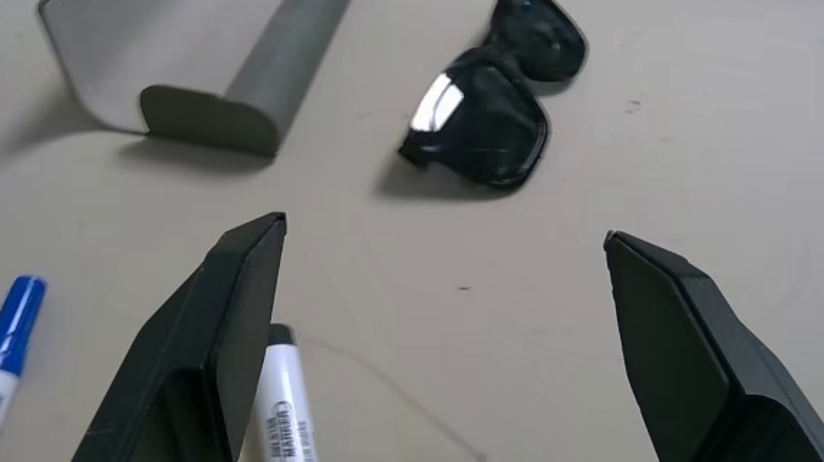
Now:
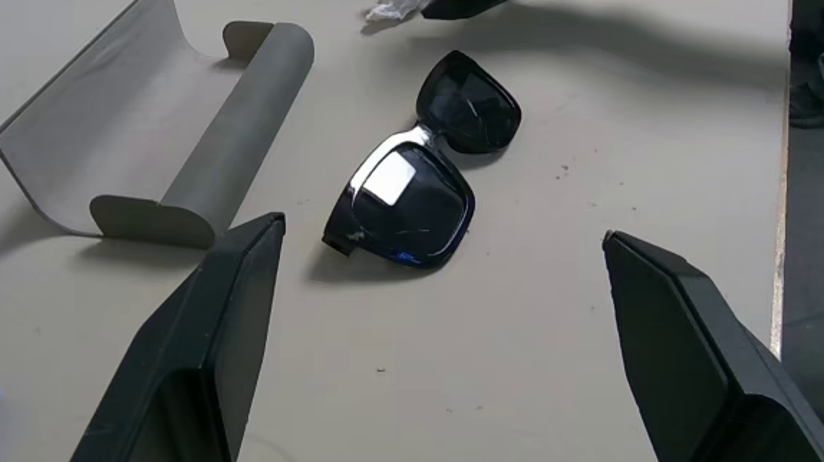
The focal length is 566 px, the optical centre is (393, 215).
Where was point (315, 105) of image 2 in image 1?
[367, 19]
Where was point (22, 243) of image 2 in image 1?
[56, 134]
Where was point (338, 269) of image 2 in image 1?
[407, 184]
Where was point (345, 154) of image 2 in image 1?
[404, 70]
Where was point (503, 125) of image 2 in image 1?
[571, 55]
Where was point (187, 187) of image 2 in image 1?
[251, 82]
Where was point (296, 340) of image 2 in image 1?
[369, 253]
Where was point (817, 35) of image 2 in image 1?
hidden
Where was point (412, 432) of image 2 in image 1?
[500, 351]
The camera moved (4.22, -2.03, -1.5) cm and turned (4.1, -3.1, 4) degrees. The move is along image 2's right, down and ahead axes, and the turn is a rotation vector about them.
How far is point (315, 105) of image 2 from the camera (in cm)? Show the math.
Match in image 1: (367, 19)
Lens distortion: small
Corrected for the turn = (367, 19) rotated by (-4.1, 3.1, -4) degrees = (386, 65)
Shift in x = 386 − 315 = 71 px
Pixels from centre = 386 − 393 = -7 px
Depth = (focal length × move right − pixels from centre × move ahead) ÷ shift = (566 × 4.22 − (-7) × (-1.5)) ÷ 71 = (2388.52 − 10.5) ÷ 71 = 2378.02 ÷ 71 = 33.5 cm
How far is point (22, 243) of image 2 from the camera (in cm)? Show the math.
Match in image 1: (56, 134)
Lens distortion: small
Corrected for the turn = (56, 134) rotated by (-4.1, 3.1, -4) degrees = (95, 198)
Shift in x = 95 − 22 = 73 px
Pixels from centre = 95 − 393 = -298 px
Depth = (focal length × move right − pixels from centre × move ahead) ÷ shift = (566 × 4.22 − (-298) × (-1.5)) ÷ 73 = (2388.52 − 447) ÷ 73 = 1941.52 ÷ 73 = 26.6 cm
